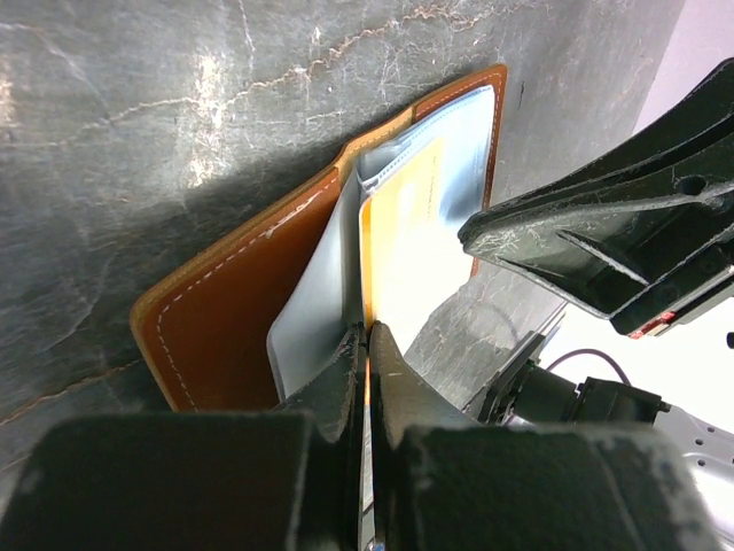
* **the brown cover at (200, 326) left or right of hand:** Left
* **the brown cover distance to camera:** 97 mm
